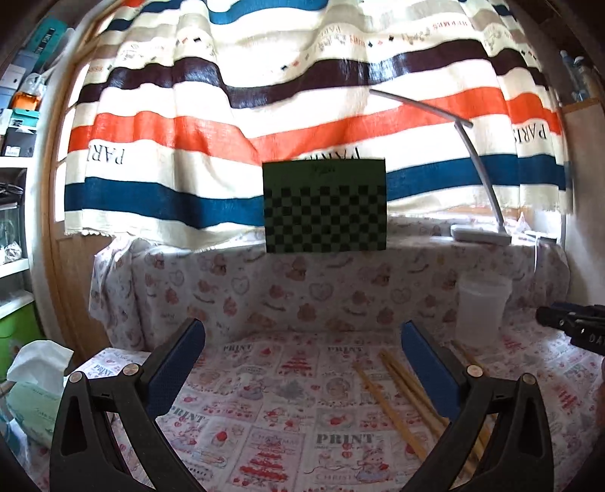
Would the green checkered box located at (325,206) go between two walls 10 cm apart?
No.
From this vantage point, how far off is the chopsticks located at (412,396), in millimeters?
Roughly 200 mm.
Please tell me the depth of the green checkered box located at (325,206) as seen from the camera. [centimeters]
I'd say 30.8 cm.
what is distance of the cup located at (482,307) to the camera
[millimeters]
About 248 mm.
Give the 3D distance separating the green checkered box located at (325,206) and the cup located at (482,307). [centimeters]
Best guess: 27.0 cm.
